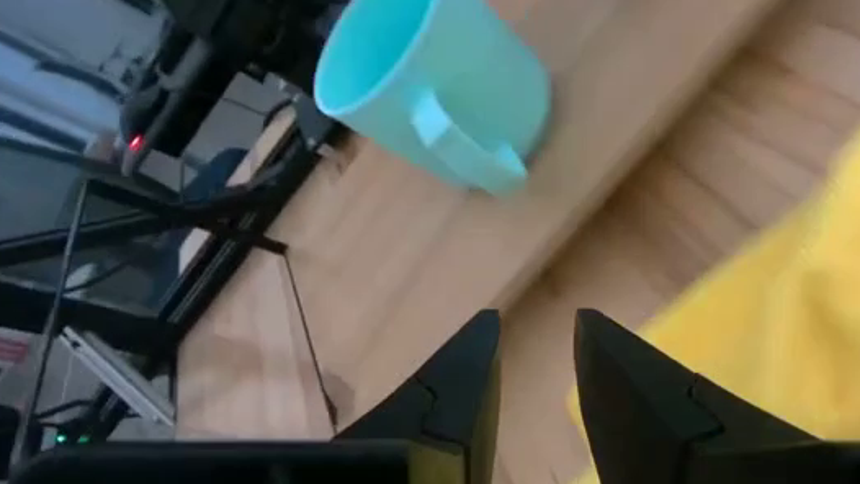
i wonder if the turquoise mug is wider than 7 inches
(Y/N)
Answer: N
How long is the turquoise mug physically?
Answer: Based on the photo, the length of the turquoise mug is estimated at 4.5 inches.
